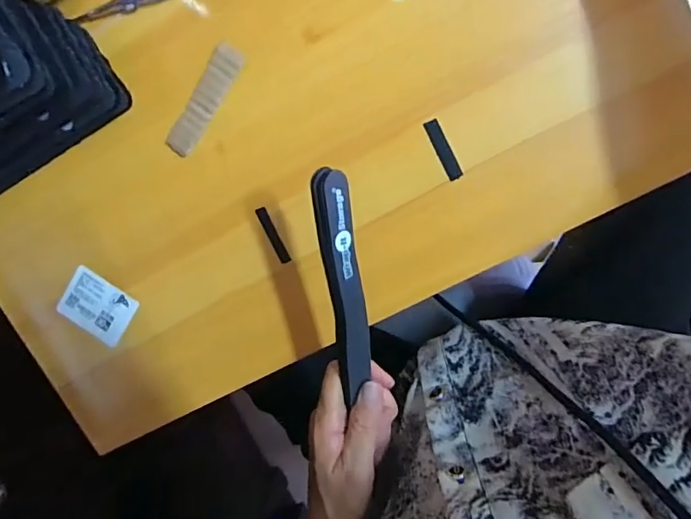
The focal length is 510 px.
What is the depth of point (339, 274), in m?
0.315
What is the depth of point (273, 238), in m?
0.402
